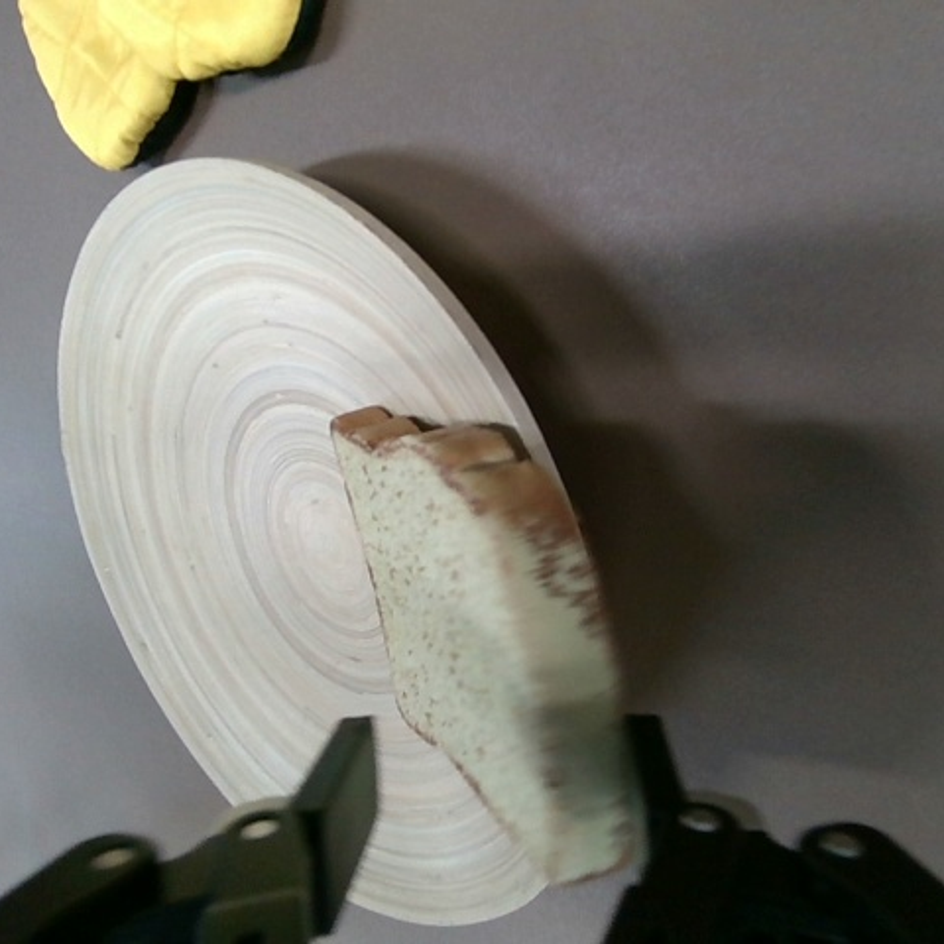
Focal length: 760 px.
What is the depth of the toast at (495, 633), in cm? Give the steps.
True span ~ 11.2 cm
Opposite edges: (444, 426), (558, 884)
Span in the image = sqrt((558 - 444)**2 + (884 - 426)**2) = 472 px
Depth = focal length * true span / span in the image = 760 * 11.2 / 472 = 18.0 cm
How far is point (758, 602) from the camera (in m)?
0.225
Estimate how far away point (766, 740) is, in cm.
23.8
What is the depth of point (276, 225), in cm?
24.4
